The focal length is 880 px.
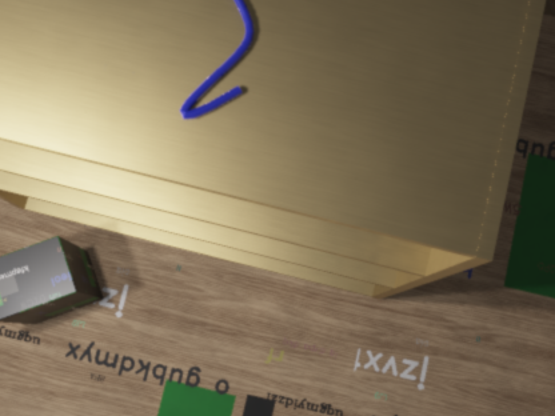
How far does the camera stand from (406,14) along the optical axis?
598mm

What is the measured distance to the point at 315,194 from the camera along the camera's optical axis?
57.8 centimetres

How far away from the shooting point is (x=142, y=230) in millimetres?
1098

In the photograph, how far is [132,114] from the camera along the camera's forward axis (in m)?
0.583

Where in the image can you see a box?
(39,282)

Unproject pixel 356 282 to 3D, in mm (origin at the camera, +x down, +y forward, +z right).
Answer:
(91, 1095, 98)

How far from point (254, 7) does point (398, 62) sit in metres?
0.105

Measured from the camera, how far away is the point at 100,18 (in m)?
0.592

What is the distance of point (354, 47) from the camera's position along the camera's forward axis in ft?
1.946

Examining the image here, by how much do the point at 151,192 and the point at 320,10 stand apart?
240 mm

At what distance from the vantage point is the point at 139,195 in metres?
0.751

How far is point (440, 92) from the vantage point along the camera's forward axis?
1.935 ft

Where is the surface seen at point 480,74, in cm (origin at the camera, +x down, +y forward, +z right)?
(-9.0, 59.2, 13.7)
